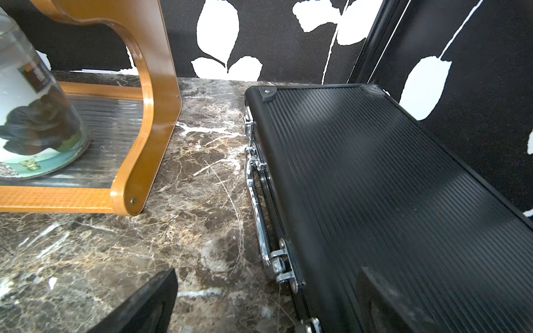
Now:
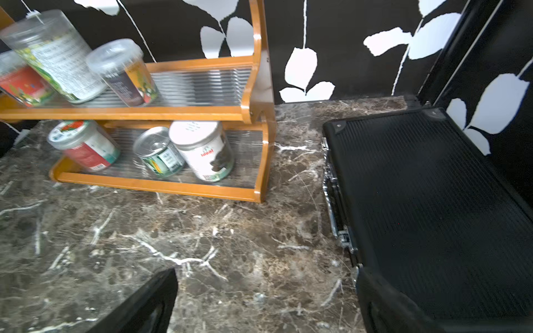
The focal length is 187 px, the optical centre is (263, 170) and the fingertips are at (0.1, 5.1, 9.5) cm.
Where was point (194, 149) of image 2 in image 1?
out of view
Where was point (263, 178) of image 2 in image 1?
[137, 166]
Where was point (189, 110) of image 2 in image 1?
out of view
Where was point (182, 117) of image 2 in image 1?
out of view
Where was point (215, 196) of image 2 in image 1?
[26, 209]
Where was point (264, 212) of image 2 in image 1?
[140, 232]
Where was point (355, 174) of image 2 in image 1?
[292, 153]
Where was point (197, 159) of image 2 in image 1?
out of view
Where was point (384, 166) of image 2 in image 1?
[329, 143]
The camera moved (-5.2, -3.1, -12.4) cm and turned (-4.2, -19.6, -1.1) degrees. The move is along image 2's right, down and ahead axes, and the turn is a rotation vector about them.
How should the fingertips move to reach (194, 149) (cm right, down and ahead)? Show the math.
In image 1: out of view, so can't triangulate
Depth ≈ 29.3 cm
Right of the camera ≈ -10.9 cm
Down from the camera ≈ -3.1 cm
From the fingertips = (right, down, depth) - fingertips = (-10.9, -3.1, 29.3) - (0.1, 5.1, 9.5) = (-11.0, -8.2, 19.8) cm
If I closed now, would that point be between the fingertips? no
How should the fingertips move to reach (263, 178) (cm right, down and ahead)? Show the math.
In image 1: (137, 166)
Lens distortion: small
Without the rotation = (137, 166) rotated by (4.2, 19.6, 1.1) degrees = (215, 152)
Shift in x = 215 - 263 = -48 px
Pixels from centre = 215 - 263 = -48 px
Depth = (focal length × move right - pixels from centre × move ahead) / shift = (187 × (-5.2) - (-48) × (-12.4)) / (-48) = (-972.4 - 595.2) / (-48) = -1567.6 / (-48) = 32.7 cm
Right of the camera ≈ 0.0 cm
Down from the camera ≈ 1.2 cm
From the fingertips = (right, down, depth) - fingertips = (0.0, 1.2, 32.7) - (0.1, 5.1, 9.5) = (-0.1, -3.9, 23.2) cm
If I closed now, would that point be between the fingertips? no
